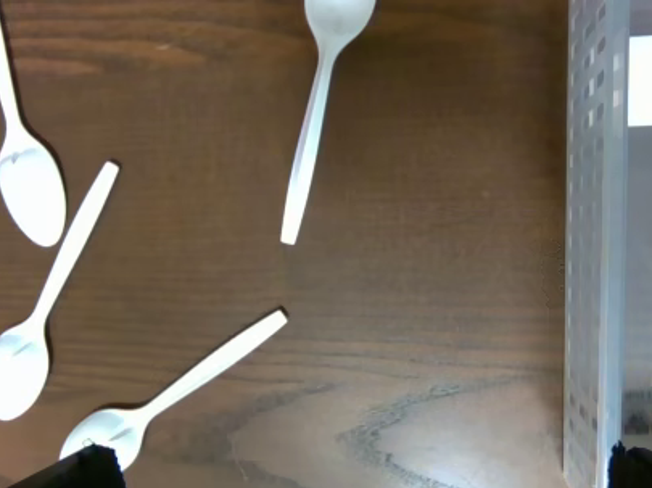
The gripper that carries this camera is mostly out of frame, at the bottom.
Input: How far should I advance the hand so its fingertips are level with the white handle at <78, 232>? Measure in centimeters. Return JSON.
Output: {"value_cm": 21.1}
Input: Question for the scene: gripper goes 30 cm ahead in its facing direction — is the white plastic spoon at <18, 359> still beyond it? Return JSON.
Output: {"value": false}
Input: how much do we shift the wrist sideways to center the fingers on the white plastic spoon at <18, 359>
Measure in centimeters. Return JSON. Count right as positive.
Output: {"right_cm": -20.1}
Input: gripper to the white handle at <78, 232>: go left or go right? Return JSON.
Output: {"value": "left"}
